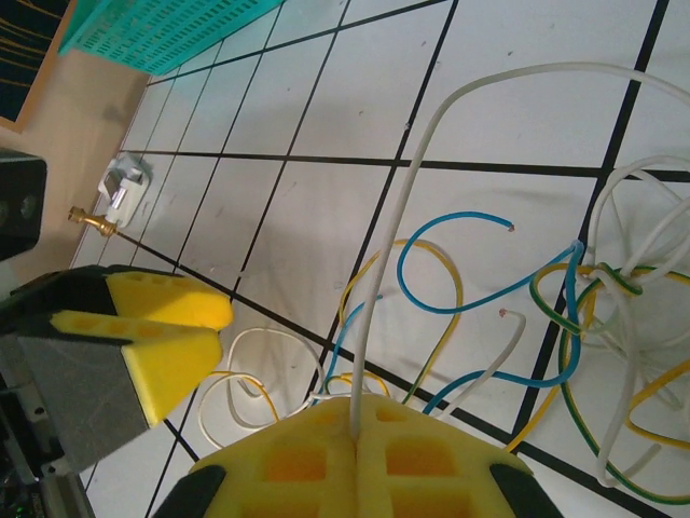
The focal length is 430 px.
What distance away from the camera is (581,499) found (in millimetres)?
128

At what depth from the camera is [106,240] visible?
50.3 centimetres

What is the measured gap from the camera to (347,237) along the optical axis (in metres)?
0.230

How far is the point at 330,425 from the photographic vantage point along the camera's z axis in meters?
0.077

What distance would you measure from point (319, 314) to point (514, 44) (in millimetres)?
161

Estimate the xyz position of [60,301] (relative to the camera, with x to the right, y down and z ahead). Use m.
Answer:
(-0.134, 0.018, 0.199)

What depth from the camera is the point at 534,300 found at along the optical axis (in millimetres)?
154

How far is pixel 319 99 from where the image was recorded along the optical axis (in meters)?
0.289

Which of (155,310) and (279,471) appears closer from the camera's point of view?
(279,471)

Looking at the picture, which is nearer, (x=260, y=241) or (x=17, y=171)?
(x=17, y=171)

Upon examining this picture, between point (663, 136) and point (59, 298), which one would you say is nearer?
point (663, 136)

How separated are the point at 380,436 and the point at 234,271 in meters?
0.239

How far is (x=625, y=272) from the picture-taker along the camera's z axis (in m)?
0.138

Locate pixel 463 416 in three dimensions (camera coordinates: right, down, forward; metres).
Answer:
(0.045, 0.057, 0.159)

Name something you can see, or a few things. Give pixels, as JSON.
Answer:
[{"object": "white cable", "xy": [390, 232]}]

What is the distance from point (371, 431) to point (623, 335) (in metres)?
0.102

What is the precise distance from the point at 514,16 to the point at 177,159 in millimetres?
342

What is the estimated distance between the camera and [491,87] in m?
0.196
